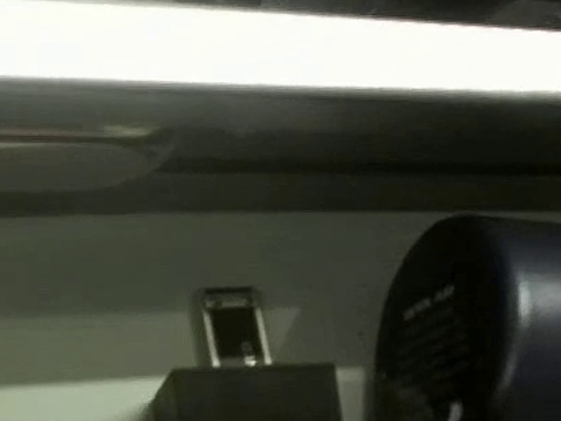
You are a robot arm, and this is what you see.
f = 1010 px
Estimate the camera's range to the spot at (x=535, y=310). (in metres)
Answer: 0.225 metres.
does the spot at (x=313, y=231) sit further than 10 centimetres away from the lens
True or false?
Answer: True.
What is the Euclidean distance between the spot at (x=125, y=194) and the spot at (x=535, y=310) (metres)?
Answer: 0.098 metres.
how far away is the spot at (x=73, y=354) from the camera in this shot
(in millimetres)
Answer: 228 millimetres.
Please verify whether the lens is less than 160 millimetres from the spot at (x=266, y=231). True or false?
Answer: False.
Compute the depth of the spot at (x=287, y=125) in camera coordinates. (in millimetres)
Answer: 221 millimetres.
